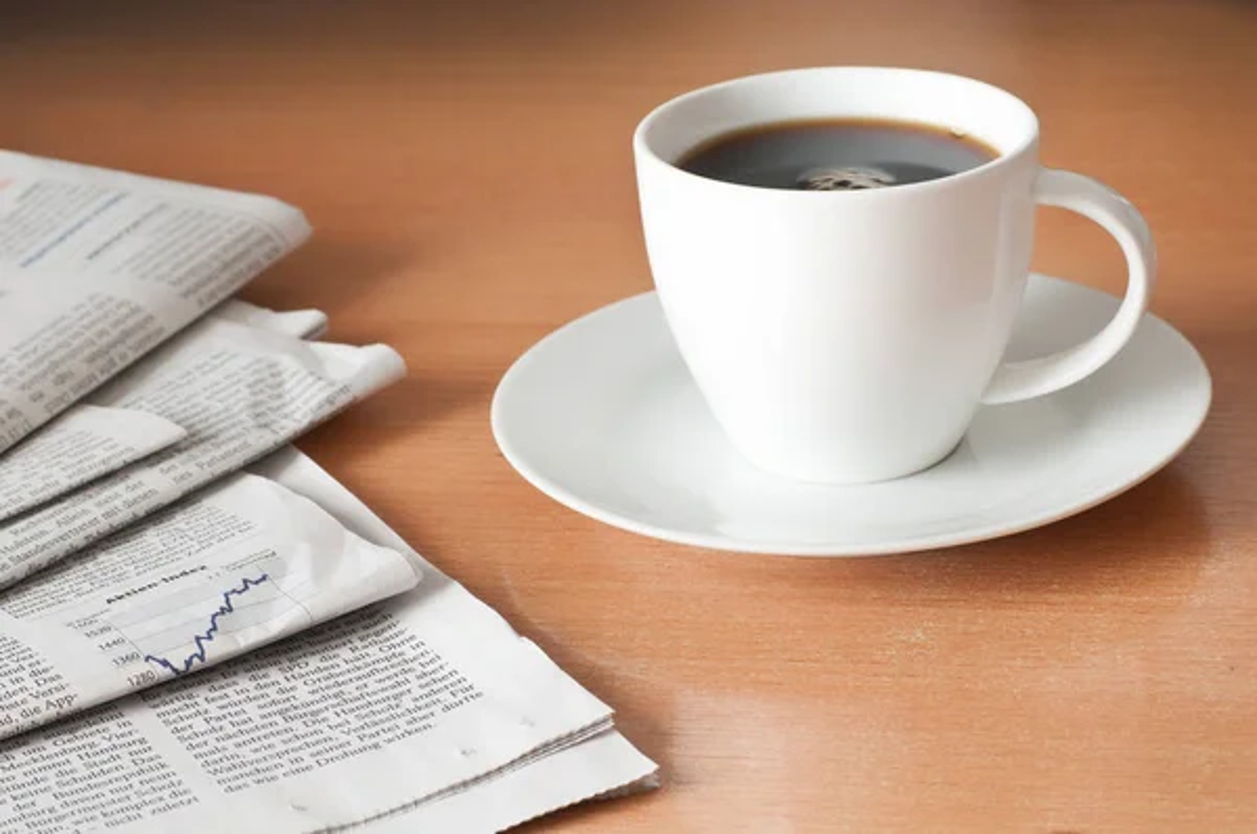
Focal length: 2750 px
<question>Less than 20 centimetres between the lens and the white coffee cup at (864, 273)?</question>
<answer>No</answer>
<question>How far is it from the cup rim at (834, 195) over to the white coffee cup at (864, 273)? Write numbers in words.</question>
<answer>Two centimetres</answer>
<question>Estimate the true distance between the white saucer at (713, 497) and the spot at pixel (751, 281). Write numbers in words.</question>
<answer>Five centimetres</answer>
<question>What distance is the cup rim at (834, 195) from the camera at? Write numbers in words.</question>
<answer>Fifty-six centimetres</answer>
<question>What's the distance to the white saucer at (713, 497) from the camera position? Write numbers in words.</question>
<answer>Fifty-nine centimetres</answer>
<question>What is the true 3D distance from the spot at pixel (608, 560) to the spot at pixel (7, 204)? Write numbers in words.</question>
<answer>Twenty-seven centimetres</answer>
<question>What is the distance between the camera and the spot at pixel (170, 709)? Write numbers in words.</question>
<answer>Fifty-five centimetres</answer>
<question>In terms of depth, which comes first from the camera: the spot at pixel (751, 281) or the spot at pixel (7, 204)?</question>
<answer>The spot at pixel (751, 281)</answer>
